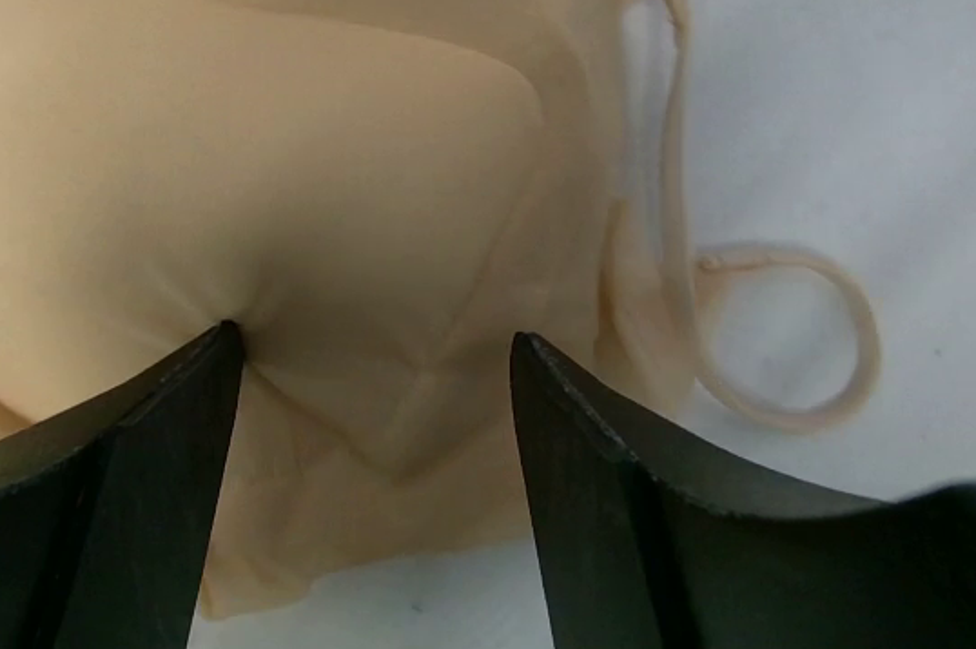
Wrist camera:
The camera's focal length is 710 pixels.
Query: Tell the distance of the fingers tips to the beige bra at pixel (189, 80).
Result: 6.5 centimeters
